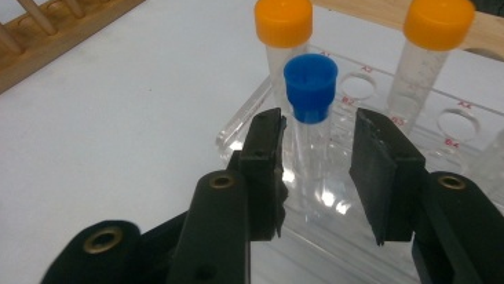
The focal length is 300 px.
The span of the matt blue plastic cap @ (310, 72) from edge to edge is 1.4 centimetres.
